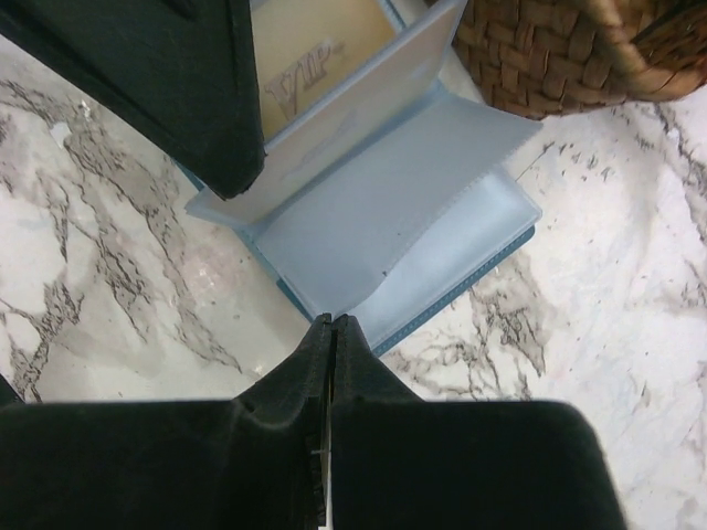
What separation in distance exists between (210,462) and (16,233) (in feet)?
0.579

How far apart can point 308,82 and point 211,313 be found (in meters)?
0.100

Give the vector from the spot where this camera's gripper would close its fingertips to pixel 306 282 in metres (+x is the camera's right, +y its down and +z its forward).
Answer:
(-0.013, -0.014, 0.010)

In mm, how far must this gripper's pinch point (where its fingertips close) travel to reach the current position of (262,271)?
51

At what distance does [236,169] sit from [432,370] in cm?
14.7

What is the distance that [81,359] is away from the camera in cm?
17.7

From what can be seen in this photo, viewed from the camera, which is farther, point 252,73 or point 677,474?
point 677,474

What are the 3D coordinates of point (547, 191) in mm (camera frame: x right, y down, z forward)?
(87, -35, 197)

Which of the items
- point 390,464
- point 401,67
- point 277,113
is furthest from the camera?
point 277,113

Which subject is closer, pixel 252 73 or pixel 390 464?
pixel 390 464

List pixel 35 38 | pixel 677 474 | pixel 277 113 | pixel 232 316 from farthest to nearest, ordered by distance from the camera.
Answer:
pixel 677 474
pixel 232 316
pixel 277 113
pixel 35 38

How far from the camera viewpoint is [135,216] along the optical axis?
16.9 centimetres

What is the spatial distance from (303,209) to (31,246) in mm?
106

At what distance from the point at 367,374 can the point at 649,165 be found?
0.190m

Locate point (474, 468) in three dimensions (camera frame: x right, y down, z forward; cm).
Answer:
(0.8, 1.4, 3.0)

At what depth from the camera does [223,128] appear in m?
0.089

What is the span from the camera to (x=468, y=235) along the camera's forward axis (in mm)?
186

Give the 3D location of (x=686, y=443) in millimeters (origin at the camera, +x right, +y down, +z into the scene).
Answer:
(190, 101, 247)

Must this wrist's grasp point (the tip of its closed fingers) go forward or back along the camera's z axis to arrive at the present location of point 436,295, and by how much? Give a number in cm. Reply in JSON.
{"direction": "forward", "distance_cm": 4.1}

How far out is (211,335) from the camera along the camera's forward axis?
18.4cm

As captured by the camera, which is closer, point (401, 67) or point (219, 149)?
point (219, 149)

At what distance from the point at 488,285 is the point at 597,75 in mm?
101

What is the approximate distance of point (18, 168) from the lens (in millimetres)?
158

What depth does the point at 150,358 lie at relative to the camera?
0.596 feet

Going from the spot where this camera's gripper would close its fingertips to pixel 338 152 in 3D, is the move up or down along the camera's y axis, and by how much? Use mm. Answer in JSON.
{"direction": "up", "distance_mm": 62}

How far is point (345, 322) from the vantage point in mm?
135

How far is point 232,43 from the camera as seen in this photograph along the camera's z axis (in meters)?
0.082
